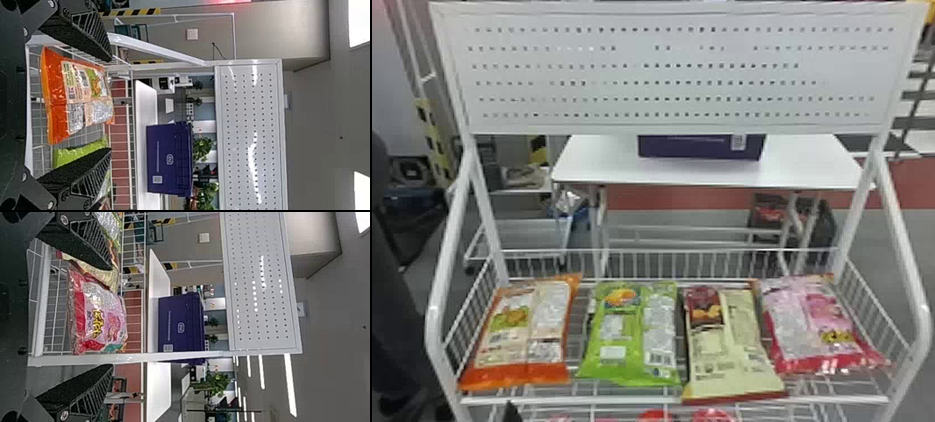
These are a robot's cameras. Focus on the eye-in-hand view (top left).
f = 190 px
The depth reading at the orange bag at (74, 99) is thirty-four centimetres.
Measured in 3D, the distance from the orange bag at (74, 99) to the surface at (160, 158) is one hundred fourteen centimetres.
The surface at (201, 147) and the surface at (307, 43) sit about seven hundred forty-four centimetres from each other.
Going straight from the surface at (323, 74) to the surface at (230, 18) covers one hundred twenty-eight centimetres.
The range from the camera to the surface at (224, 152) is fifty-four centimetres.
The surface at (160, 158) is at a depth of one hundred forty centimetres.
